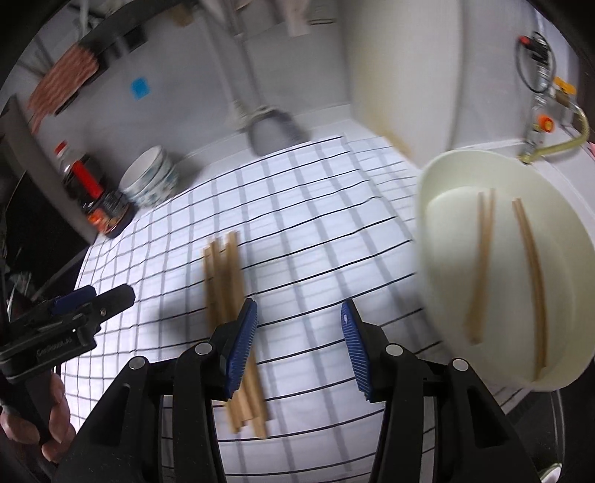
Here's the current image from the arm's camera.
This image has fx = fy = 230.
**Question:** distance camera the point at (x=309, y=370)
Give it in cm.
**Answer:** 19.3 centimetres from the camera.

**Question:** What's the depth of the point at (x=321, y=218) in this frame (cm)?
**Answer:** Estimated at 29.1 centimetres.

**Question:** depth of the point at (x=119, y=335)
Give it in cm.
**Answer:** It's 25.0 centimetres away.

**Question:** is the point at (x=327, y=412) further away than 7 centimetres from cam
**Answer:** yep

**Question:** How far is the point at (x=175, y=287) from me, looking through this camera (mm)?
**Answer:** I'd say 280 millimetres.

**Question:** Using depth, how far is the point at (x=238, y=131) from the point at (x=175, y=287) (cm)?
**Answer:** I'd say 34.2 centimetres.

